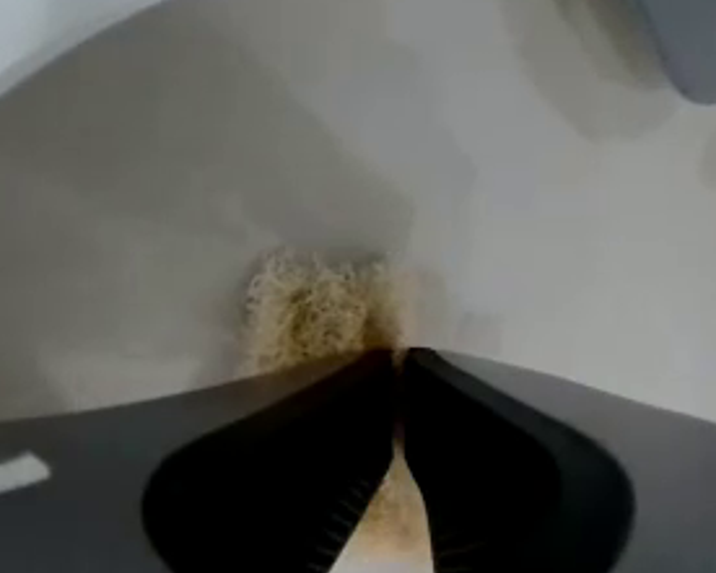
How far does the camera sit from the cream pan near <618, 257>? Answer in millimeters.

roughly 125 mm

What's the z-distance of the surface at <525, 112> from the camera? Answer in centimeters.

roughly 10.0 cm

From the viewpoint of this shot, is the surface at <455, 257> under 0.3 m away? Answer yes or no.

yes

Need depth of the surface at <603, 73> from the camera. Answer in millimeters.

roughly 87 mm

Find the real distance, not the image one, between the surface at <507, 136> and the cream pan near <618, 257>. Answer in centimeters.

roughly 6.5 cm

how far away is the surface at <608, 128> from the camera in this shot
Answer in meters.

roughly 0.102 m

